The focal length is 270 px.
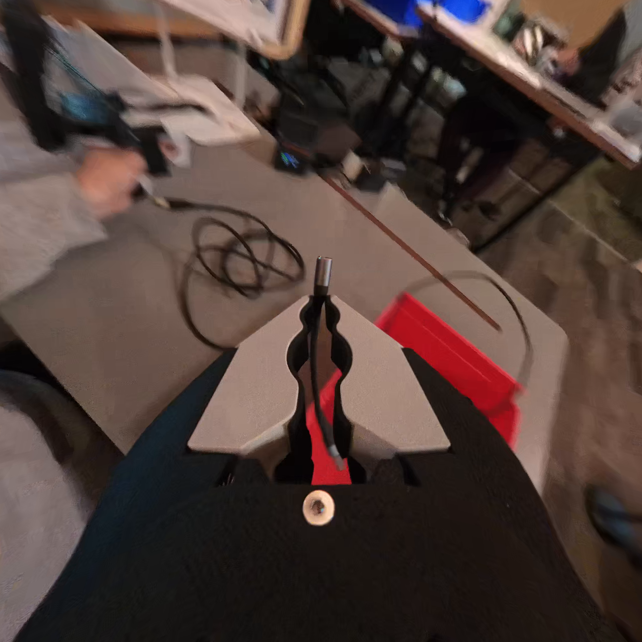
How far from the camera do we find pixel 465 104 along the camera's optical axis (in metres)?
1.64

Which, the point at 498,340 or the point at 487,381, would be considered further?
the point at 498,340

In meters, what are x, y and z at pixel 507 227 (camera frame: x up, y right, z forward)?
(0.627, 1.246, 1.800)

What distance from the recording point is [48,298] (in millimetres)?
321

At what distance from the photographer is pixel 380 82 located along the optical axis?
308.9 centimetres

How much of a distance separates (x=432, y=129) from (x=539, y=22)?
6.709 ft

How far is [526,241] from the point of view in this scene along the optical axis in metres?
2.41

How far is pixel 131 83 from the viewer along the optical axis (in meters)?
0.44

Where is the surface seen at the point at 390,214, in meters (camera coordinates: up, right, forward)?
(0.253, 0.165, 0.641)

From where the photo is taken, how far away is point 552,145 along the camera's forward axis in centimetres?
126.1

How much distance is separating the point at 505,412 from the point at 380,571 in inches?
15.58

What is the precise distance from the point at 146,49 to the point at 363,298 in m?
0.78

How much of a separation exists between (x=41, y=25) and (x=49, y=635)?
0.42m

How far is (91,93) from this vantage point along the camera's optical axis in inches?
12.33

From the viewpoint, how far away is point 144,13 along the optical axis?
0.62m

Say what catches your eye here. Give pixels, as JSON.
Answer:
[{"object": "coiled black cable", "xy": [243, 257]}]

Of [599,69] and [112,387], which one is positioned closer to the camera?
[112,387]

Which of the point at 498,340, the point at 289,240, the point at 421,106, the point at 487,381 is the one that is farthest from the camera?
the point at 421,106
